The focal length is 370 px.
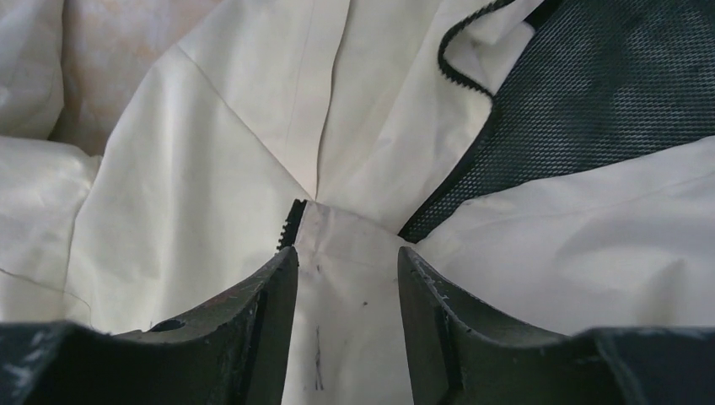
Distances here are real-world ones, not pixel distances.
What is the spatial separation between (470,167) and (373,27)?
10.5 cm

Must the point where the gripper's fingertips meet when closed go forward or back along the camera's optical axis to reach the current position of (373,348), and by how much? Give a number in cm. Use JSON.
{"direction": "forward", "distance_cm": 4.4}

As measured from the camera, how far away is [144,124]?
0.24 metres

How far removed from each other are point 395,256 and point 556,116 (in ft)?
0.41

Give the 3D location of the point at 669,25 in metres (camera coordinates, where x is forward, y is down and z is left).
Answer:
(0.202, -0.100, -0.175)

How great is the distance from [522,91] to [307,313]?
0.580ft

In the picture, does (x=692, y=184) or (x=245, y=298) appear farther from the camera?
(x=692, y=184)

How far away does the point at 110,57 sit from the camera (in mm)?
282

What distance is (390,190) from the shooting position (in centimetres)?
21.3

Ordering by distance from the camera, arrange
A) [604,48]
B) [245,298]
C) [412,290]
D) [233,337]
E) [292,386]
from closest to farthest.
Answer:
1. [233,337]
2. [245,298]
3. [412,290]
4. [292,386]
5. [604,48]

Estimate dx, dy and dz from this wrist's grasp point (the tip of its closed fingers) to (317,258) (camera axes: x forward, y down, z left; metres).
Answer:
(0.049, 0.009, 0.018)

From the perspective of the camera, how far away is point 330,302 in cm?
19.4

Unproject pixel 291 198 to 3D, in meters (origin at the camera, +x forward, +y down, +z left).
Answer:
(0.229, -0.004, 0.042)

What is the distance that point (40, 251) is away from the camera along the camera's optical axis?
0.21 metres

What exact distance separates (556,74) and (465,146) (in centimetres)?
7.0

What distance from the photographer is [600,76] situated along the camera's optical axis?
20.7 cm

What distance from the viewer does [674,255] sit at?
18.4cm

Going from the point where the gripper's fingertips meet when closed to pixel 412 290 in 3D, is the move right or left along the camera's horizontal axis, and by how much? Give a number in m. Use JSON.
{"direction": "right", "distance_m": 0.021}

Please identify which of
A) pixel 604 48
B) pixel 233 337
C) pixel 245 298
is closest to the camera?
pixel 233 337

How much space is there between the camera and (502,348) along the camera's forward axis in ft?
0.16

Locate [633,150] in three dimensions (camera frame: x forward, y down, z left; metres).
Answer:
(0.200, -0.030, -0.153)

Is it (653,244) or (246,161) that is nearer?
(653,244)

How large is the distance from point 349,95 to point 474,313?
174 millimetres

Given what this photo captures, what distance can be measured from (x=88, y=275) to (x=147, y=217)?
4.8 centimetres

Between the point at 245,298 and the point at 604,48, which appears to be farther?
the point at 604,48

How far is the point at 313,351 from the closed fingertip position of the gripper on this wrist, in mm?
71

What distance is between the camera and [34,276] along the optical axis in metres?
0.21
